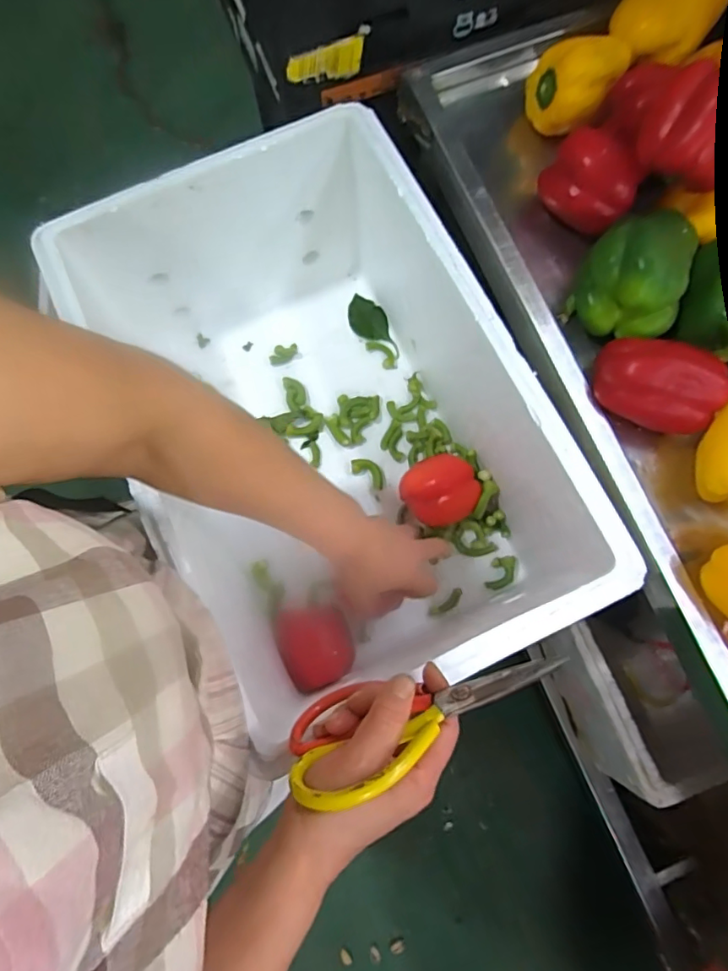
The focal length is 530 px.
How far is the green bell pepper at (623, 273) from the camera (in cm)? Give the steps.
Edge pixels: (566, 318), (694, 228)
Physical size ~ 13.3 cm
Size in pixels = sqrt((694 - 566)**2 + (318 - 228)**2) = 156 px
Depth = focal length * physical size / size in pixels = 530 * 13.3 / 156 = 45.2 cm
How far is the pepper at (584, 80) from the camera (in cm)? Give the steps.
Edge pixels: (609, 35), (537, 132)
Physical size ~ 11.4 cm
Size in pixels = sqrt((609 - 537)**2 + (132 - 35)**2) = 121 px
Depth = focal length * physical size / size in pixels = 530 * 11.4 / 121 = 49.9 cm
